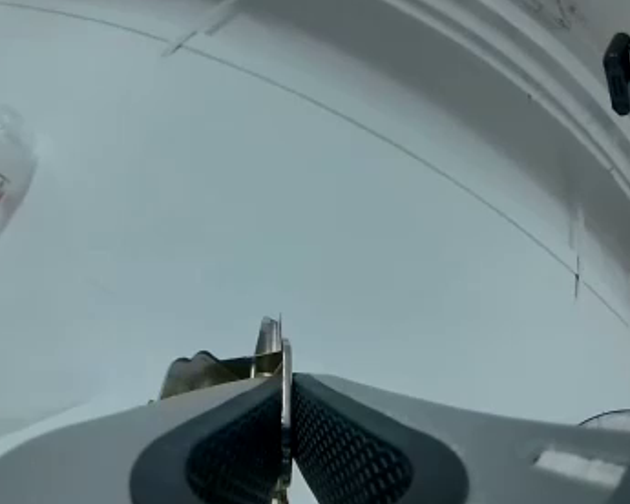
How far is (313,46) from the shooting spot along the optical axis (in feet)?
4.35

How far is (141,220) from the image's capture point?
0.85 m

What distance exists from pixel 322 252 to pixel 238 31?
4.419 ft

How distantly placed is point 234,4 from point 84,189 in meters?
1.44

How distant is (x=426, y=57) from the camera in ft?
5.03

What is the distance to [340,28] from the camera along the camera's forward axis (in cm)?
143.3

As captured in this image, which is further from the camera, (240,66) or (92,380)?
(240,66)

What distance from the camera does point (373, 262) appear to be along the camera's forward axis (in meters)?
1.01

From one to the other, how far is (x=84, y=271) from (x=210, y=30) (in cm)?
141.7

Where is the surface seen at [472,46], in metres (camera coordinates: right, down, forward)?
(0.804, -1.000, 1.075)

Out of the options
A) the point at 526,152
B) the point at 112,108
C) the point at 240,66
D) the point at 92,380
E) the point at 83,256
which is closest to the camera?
the point at 92,380

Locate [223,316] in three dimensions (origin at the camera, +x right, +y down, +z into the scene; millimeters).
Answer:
(-285, 208, 833)

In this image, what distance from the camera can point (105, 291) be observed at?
0.76 metres

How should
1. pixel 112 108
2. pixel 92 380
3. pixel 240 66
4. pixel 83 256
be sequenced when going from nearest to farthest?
pixel 92 380 → pixel 83 256 → pixel 112 108 → pixel 240 66

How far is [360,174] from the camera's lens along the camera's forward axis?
110.2cm

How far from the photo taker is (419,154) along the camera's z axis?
1206 millimetres

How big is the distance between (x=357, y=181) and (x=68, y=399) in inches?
50.89

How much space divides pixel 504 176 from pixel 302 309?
134.9 cm

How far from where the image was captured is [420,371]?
93.0cm

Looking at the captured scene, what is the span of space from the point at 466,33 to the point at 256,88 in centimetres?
107.0

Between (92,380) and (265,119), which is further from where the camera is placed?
(265,119)

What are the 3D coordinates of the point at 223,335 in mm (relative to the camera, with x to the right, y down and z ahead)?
(-280, 262, 817)

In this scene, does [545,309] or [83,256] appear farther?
[545,309]
